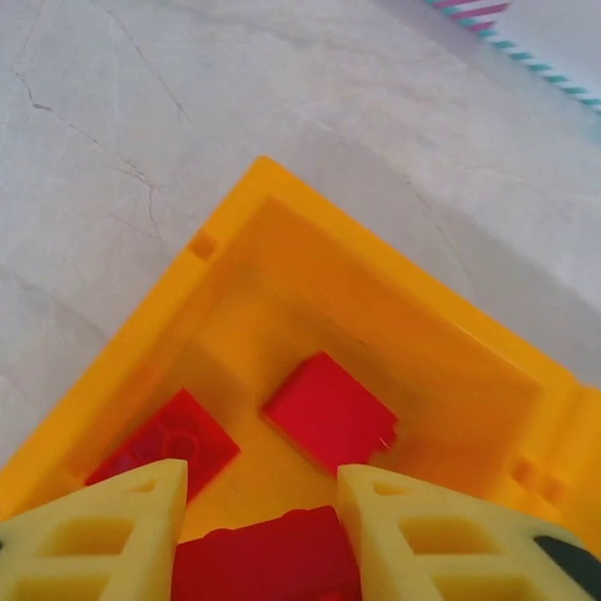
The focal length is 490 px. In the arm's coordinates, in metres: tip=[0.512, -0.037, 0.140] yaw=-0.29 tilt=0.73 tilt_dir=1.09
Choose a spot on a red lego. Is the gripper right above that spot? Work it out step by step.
Red lego: pixel (267, 557)
Where the gripper would land: (223, 463)
Gap right in the picture ≈ -0.001 m
Gap up in the picture ≈ -0.010 m
Picture right, in the arm's axes = (cos(yaw), sin(yaw)) = (cos(-0.29), sin(-0.29)) = (0.958, -0.286)
Picture up, in the arm's axes = (-sin(yaw), cos(yaw)) = (0.286, 0.958)
Move = gap right × picture right + gap up × picture up = -0.001 × (0.958, -0.286) + (-0.010) × (0.286, 0.958) = (-0.004, -0.009) m
New position = tip + move = (0.512, -0.037) + (-0.004, -0.009) = (0.508, -0.046) m
Distance to move = √((-0.004)² + (-0.009)²) = 0.010 m
Lined up (within 0.02 m)? 0.010 < 0.02, so yes
